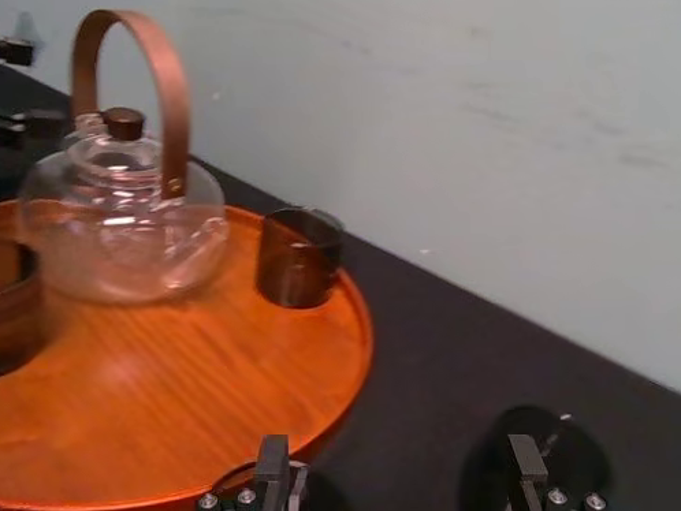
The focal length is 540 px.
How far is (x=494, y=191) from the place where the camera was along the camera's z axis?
0.487 m

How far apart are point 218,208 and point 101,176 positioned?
3.15 inches

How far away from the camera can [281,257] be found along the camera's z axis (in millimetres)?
415

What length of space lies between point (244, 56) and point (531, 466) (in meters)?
0.546

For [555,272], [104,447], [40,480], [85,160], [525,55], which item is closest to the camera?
[40,480]

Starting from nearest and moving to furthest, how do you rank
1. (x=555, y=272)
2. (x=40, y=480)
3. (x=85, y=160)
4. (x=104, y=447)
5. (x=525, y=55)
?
1. (x=40, y=480)
2. (x=104, y=447)
3. (x=85, y=160)
4. (x=525, y=55)
5. (x=555, y=272)

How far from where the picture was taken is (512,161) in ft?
1.544

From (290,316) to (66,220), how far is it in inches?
6.54

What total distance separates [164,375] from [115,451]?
6.3 cm

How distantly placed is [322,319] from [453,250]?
17.2cm

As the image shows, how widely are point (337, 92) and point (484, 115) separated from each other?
154mm

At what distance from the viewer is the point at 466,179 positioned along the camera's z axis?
1.635 feet

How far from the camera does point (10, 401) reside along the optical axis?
0.304 m

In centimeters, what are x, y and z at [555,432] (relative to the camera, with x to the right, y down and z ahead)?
(12.7, 10.5, 30.4)

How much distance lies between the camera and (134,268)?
0.371 metres

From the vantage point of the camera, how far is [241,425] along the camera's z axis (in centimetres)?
31.8

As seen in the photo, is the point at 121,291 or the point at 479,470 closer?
the point at 479,470

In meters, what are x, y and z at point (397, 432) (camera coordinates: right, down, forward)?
(0.037, 0.114, 0.339)

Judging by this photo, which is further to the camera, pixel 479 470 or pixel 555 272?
pixel 555 272

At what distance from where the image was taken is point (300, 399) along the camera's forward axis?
345 mm

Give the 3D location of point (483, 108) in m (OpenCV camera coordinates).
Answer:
(0.125, -0.128, 0.471)

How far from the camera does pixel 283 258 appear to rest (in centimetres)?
41.5

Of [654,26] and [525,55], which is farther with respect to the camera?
[525,55]
